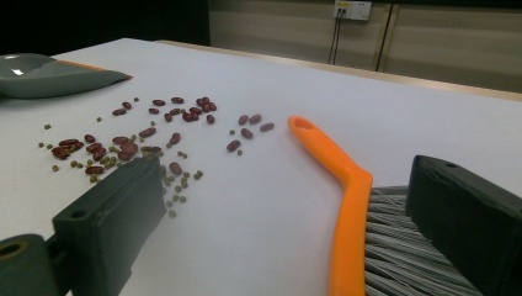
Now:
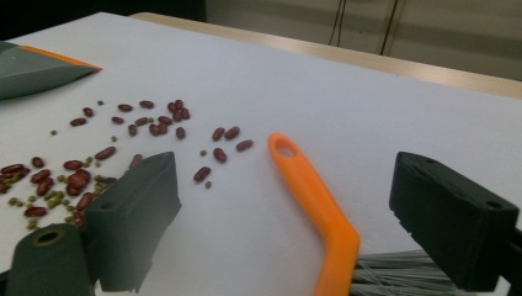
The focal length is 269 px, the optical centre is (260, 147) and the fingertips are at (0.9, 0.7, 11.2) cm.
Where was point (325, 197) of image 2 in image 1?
[340, 155]
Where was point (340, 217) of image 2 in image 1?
[355, 166]
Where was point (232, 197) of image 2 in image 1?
[261, 161]
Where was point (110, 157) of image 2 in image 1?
[151, 135]
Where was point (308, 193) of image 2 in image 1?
[326, 153]
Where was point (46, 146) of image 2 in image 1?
[94, 128]
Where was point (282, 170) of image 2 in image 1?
[302, 139]
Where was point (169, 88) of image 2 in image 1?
[195, 89]
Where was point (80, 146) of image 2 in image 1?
[124, 128]
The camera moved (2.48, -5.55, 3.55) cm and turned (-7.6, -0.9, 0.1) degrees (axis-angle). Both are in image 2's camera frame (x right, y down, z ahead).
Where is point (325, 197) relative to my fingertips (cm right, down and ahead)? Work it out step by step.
Match in image 1: (340, 155)
Lens distortion: small
Corrected for the turn = (340, 155) rotated by (7.6, 0.9, -0.1) degrees = (345, 119)
Parallax in y = 119 - 197 = -78 px
Pixels from centre = 119 - 147 = -28 px
Depth = (focal length × move down - pixels from centre × move ahead) / parallax = (269 × (-5.55) - (-28) × 3.55) / (-78) = (-1492.95 - (-99.4)) / (-78) = -1393.55 / (-78) = 17.9 cm
Right of the camera = (x - centre x) × depth / focal length = (325 - 260) × 17.9 / 269 = 4.3 cm
Down from the camera = (y - centre y) × depth / focal length = (197 - 147) × 17.9 / 269 = 3.3 cm
Offset = (right, down, depth) - fingertips = (4.3, 3.3, 17.9) - (0.9, 0.7, 11.2) = (3.4, 2.6, 6.7) cm
Is that point where the fingertips would close? no
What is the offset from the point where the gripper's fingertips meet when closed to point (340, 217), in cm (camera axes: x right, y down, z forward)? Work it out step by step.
Match in image 1: (355, 166)
Lens distortion: small
Corrected for the turn = (355, 166) rotated by (7.6, 0.9, -0.1) degrees = (360, 130)
Parallax in y = 130 - 217 = -87 px
Pixels from centre = 130 - 147 = -17 px
Depth = (focal length × move down - pixels from centre × move ahead) / parallax = (269 × (-5.55) - (-17) × 3.55) / (-87) = (-1492.95 - (-60.35)) / (-87) = -1432.6 / (-87) = 16.5 cm
Right of the camera = (x - centre x) × depth / focal length = (340 - 260) × 16.5 / 269 = 4.9 cm
Down from the camera = (y - centre y) × depth / focal length = (217 - 147) × 16.5 / 269 = 4.3 cm
Offset = (right, down, depth) - fingertips = (4.9, 4.3, 16.5) - (0.9, 0.7, 11.2) = (4.0, 3.6, 5.3) cm
Is that point where the fingertips would close? no
